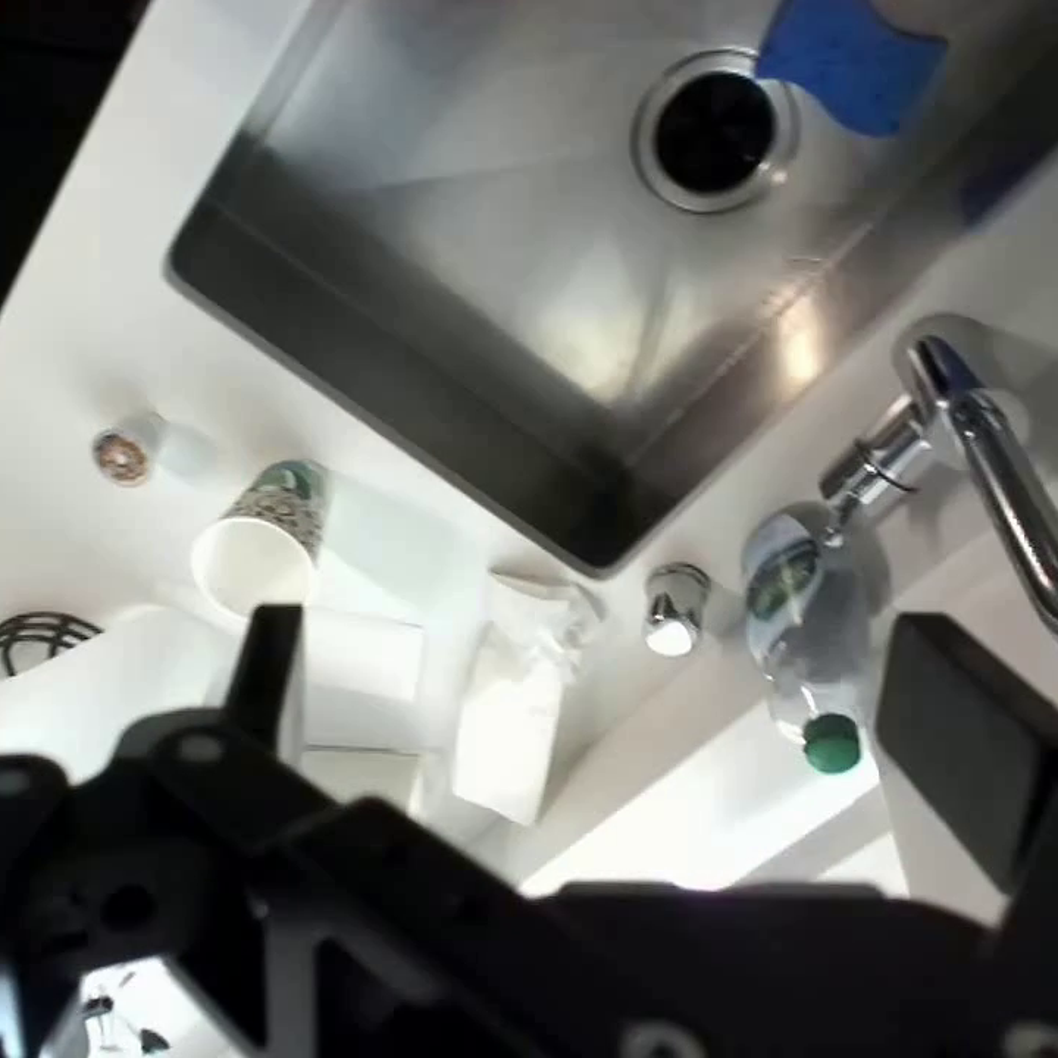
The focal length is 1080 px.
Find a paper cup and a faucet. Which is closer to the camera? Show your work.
Paper cup: at (254, 548), depth ≈ 78.0 cm
Faucet: at (869, 475), depth ≈ 68.8 cm
Compare the depths: 68.8 < 78.0
Closer to the camera: faucet
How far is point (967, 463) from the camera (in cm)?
57.8
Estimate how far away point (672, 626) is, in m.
0.778
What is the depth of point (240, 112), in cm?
70.1
